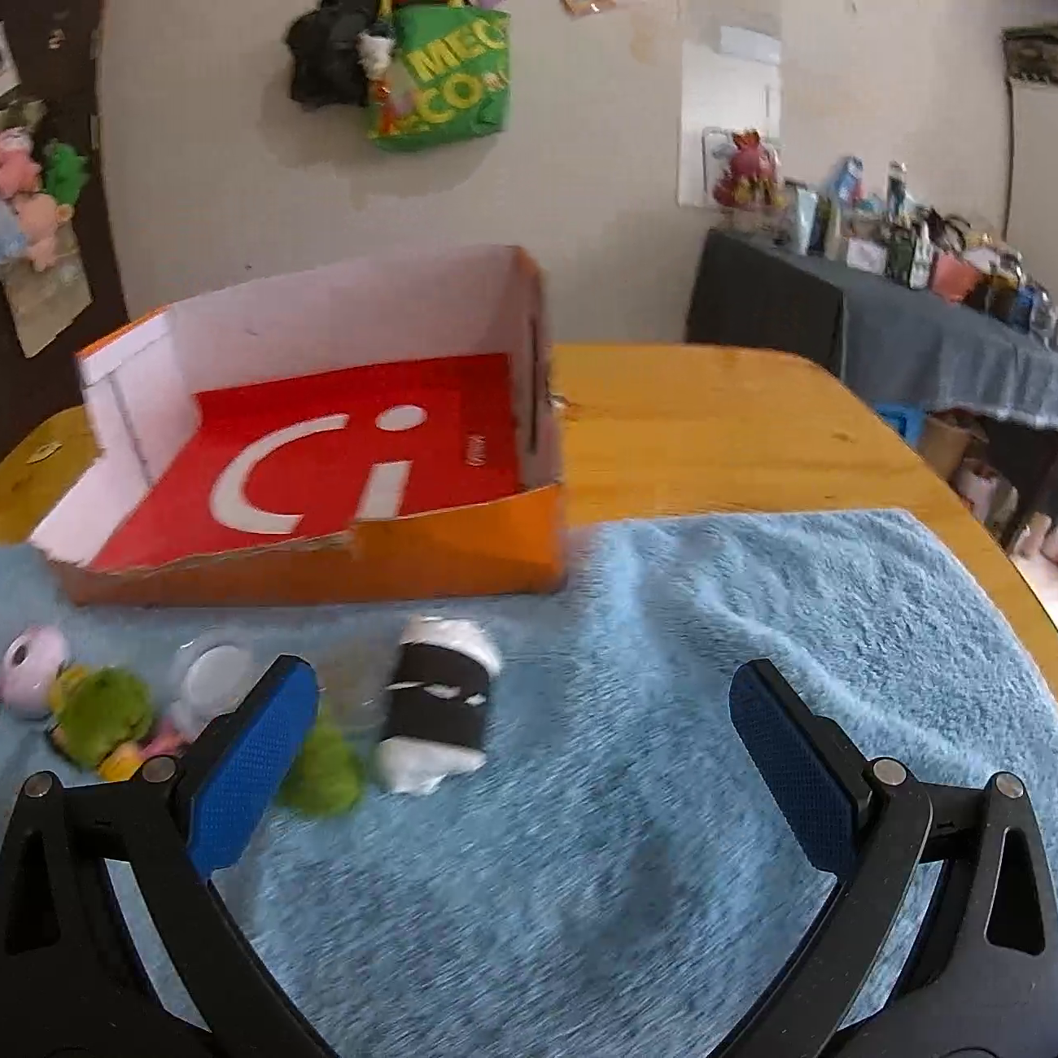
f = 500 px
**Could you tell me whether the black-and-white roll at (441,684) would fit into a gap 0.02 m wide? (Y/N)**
N.

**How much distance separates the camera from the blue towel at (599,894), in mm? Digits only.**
111

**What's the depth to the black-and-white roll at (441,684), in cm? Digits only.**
14.6

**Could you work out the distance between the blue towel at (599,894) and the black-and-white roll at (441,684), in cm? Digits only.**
7.9

